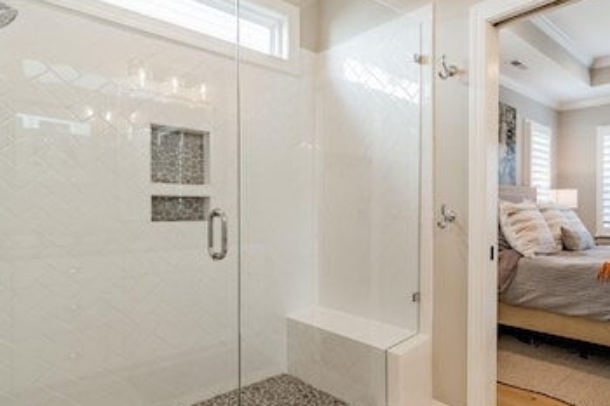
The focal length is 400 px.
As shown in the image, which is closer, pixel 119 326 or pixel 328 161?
pixel 119 326

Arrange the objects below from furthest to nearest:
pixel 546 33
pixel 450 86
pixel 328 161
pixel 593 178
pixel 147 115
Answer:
pixel 593 178, pixel 546 33, pixel 328 161, pixel 147 115, pixel 450 86

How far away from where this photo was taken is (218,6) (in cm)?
245

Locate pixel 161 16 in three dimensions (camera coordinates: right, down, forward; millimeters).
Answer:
(-693, -963, 2317)

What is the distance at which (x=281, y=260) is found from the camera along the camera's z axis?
2654 mm

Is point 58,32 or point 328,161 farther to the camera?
point 328,161

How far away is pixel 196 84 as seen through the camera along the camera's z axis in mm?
2378

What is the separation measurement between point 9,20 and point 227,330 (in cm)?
172

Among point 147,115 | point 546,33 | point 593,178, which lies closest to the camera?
point 147,115

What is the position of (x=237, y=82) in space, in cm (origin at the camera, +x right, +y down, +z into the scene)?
(-34, -69, 247)

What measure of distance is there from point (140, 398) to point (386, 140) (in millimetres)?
1876

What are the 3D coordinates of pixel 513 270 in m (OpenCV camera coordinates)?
(1.66, 0.54, 2.85)

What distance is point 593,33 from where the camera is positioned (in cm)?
329

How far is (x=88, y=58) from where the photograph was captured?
2.13 metres

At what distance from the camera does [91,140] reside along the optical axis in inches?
84.3

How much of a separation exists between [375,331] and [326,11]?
6.79ft

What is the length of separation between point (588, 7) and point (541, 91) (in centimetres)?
167

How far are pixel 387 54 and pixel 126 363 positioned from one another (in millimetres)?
2146

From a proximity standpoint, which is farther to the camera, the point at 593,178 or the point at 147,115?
the point at 593,178

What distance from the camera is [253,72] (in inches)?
99.8

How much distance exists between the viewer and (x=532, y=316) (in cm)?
273

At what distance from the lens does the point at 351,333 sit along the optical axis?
2.23m

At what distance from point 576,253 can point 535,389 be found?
4.83 ft
